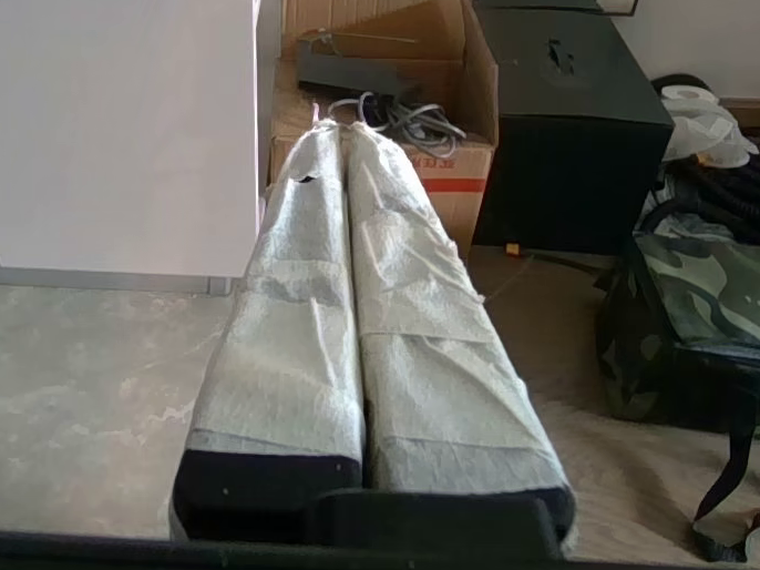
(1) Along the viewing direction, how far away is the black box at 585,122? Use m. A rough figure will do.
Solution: around 1.01 meters
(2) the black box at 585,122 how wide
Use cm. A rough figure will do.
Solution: around 23 centimeters
